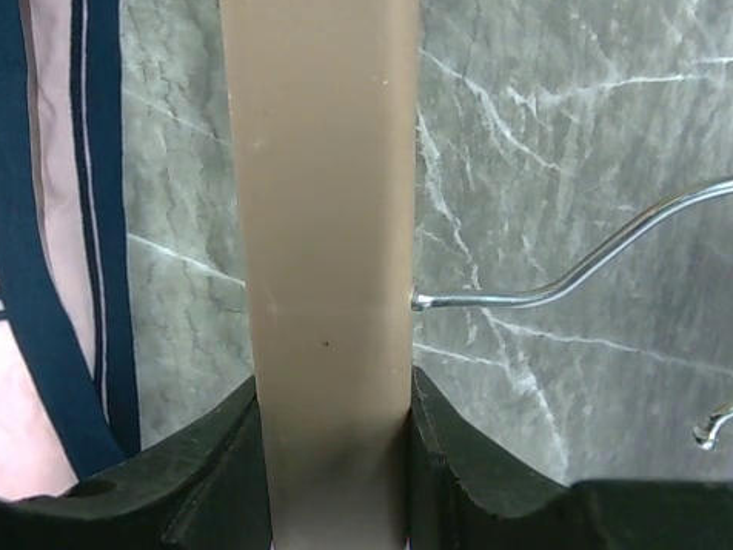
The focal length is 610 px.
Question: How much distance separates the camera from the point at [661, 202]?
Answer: 0.332 m, roughly.

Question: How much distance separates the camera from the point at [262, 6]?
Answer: 0.085 m, roughly.

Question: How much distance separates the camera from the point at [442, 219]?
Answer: 0.255 m, roughly.

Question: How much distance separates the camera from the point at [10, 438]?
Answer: 0.174 m, roughly.

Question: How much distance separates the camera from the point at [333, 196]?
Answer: 0.095 m, roughly.

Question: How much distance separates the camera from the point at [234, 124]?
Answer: 0.092 m, roughly.

